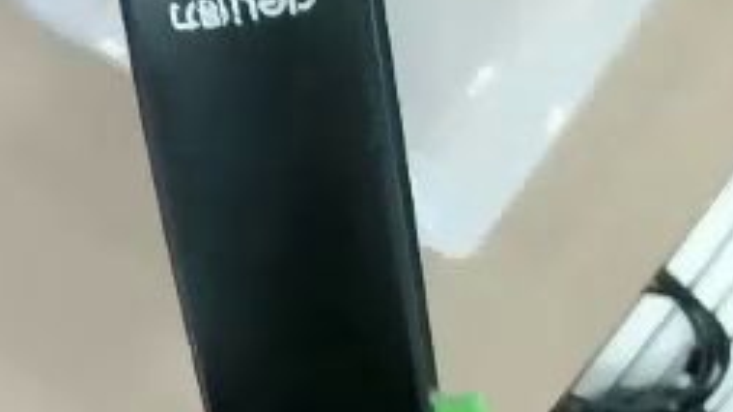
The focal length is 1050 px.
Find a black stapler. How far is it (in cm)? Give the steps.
Position in the image: (291, 250)
Endpoints: (174, 276), (415, 240)
Size in pixels = √((415 - 174)² + (276 - 240)²) = 244 px
Physical size ≈ 2.8 cm
Distance from the camera = focal length · physical size / size in pixels = 1050 · 2.8 / 244 = 12.0 cm
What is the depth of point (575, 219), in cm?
51.9
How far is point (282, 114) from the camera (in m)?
0.112
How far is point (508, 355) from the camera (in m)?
0.541
